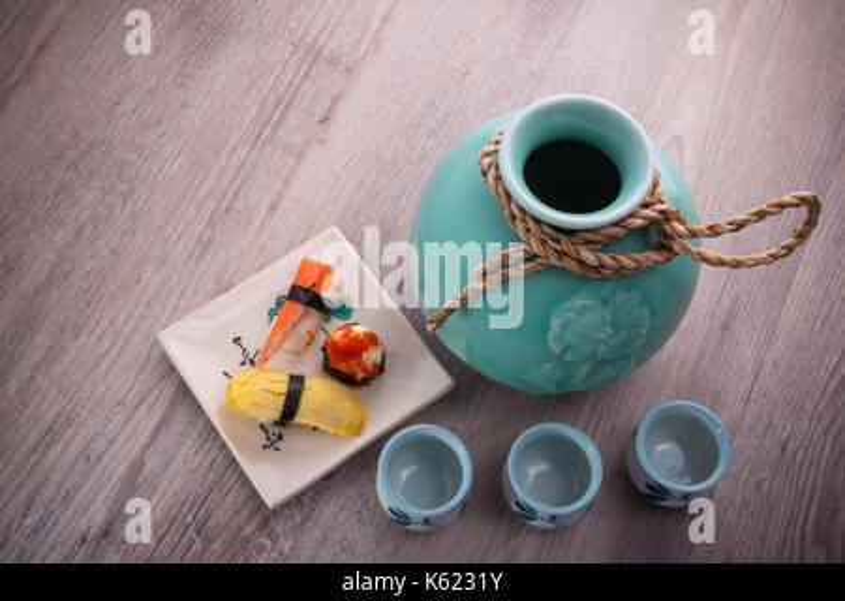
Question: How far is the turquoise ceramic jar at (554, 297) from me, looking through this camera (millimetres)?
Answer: 440 mm

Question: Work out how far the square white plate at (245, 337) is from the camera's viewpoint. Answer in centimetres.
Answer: 56.7 cm

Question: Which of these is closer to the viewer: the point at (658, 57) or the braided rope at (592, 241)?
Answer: the braided rope at (592, 241)

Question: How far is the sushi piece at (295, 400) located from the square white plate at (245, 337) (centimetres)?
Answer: 6.1 cm

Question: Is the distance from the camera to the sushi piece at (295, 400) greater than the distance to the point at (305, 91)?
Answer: nope

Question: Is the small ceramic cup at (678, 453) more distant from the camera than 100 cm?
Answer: nope

